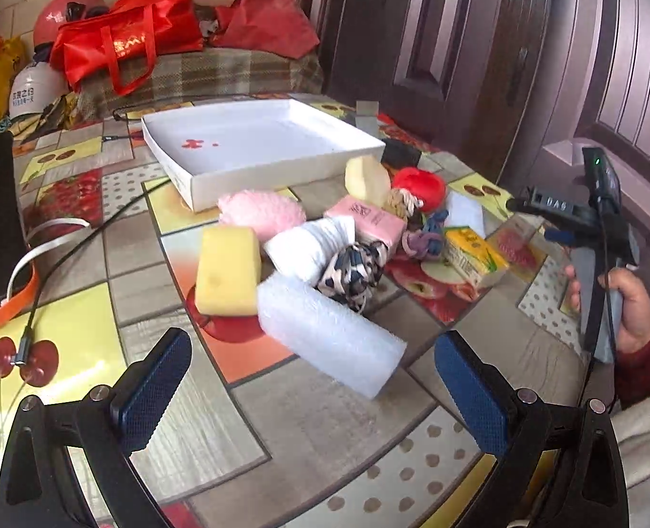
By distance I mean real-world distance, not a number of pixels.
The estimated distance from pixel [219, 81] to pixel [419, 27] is 64.5 cm.
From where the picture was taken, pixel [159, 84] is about 56.4 cm away.
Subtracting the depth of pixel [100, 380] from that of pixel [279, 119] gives 38.8 cm.
